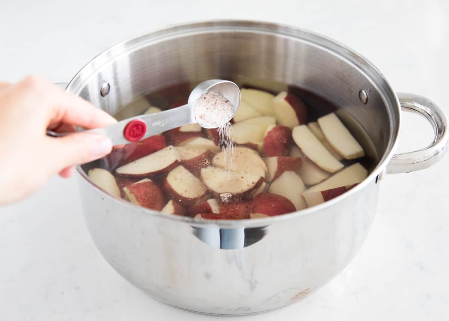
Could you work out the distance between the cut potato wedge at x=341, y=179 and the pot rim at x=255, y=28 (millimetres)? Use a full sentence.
The Euclidean distance from the cut potato wedge at x=341, y=179 to the pot rim at x=255, y=28 measures 152 mm.
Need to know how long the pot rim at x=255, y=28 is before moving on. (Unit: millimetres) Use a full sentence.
End to end, the pot rim at x=255, y=28 spans about 265 mm.
